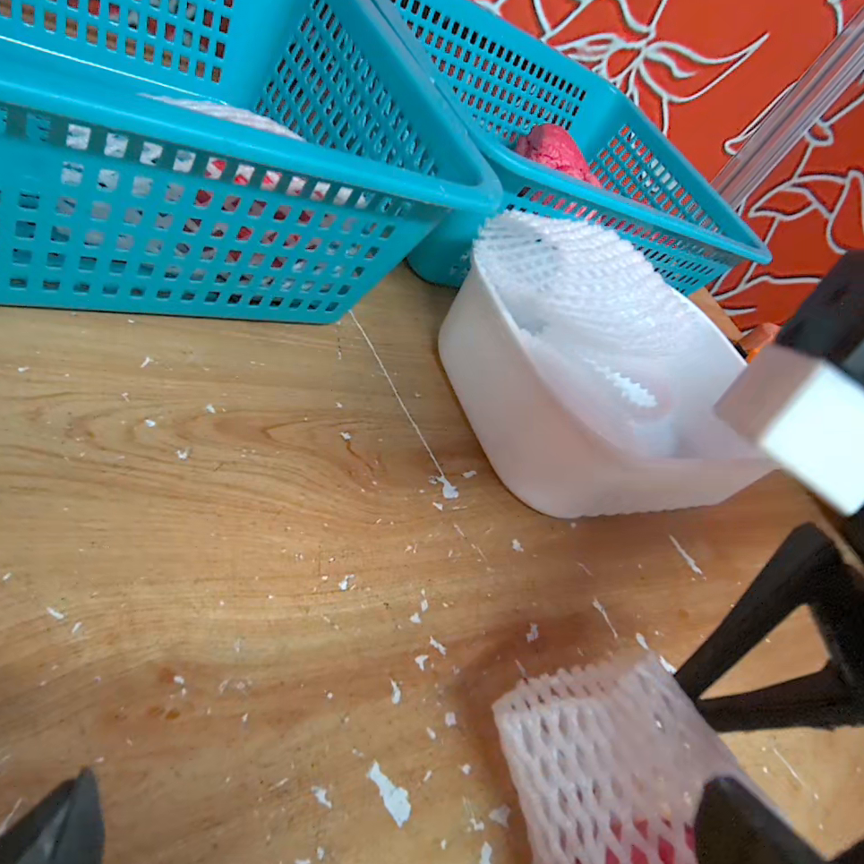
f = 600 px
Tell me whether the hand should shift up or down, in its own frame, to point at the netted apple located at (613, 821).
Down

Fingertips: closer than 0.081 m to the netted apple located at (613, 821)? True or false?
False

